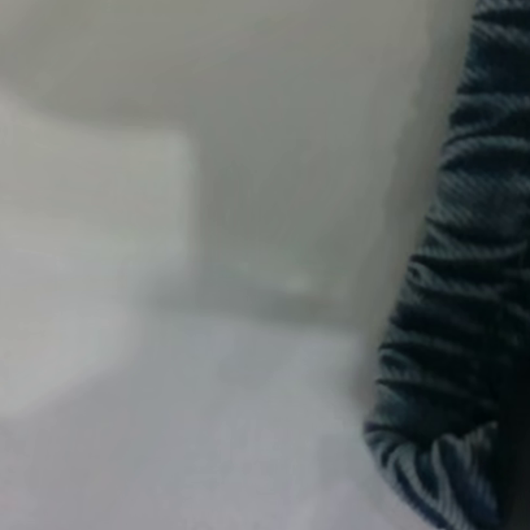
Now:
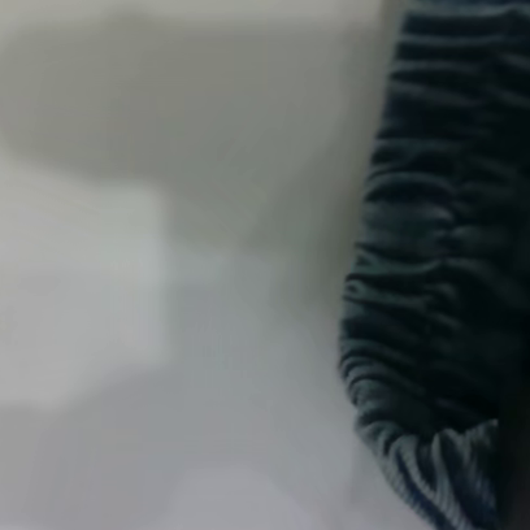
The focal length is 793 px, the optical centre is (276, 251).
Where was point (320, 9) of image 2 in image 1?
out of view
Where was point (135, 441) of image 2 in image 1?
[143, 399]
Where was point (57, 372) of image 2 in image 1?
[53, 317]
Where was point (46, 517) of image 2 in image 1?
[38, 482]
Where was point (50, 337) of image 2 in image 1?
[45, 276]
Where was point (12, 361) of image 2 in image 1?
[0, 303]
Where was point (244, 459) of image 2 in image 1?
[268, 424]
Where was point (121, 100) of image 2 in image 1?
out of view
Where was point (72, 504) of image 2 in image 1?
[68, 469]
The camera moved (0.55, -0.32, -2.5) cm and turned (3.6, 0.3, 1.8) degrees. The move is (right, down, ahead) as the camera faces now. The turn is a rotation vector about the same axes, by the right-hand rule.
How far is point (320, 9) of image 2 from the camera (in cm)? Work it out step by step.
In image 1: out of view, so can't triangulate
Estimated depth ≈ 15.5 cm
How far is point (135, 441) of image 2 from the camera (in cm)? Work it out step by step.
In image 1: (143, 399)
Lens distortion: small
Corrected for the turn = (143, 399) rotated by (-3.6, -0.3, -1.8) degrees = (142, 456)
Disparity in y = 456 − 441 = 15 px
Pixels from centre = 456 − 251 = 205 px
Depth = (focal length × move down − pixels from centre × move ahead) ÷ disparity = (793 × (-0.32) − 205 × (-2.5)) ÷ 15 = (-253.76 − (-512.5)) ÷ 15 = 258.74 ÷ 15 = 17.2 cm
